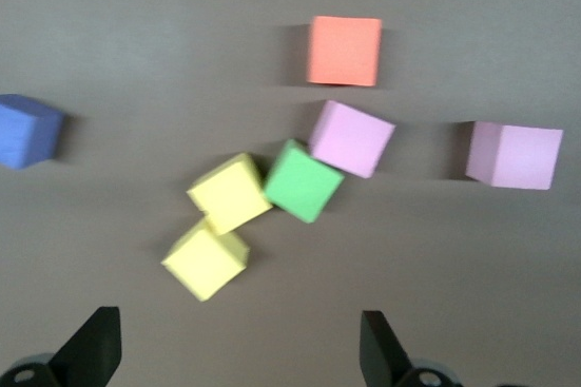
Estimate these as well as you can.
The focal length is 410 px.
<question>On which side of the green block at (302, 182) does the gripper appear in the picture, right or left?</question>
<answer>left</answer>
<question>Is the orange foam cube at (344, 42) positioned to the left of the end effector? Write 1 for yes and 0 for no.</question>
<answer>0</answer>
<question>With the orange foam cube at (344, 42) as the fixed target, is the purple block at (349, 139) moved down or up in the image?</question>
<answer>up</answer>
<question>Is the purple block at (349, 139) right or left of the gripper's fingertips from this viewpoint?</question>
<answer>right</answer>
<question>relative to the orange foam cube at (344, 42), is the green block at (302, 182) down or up in the photo</question>
<answer>down</answer>
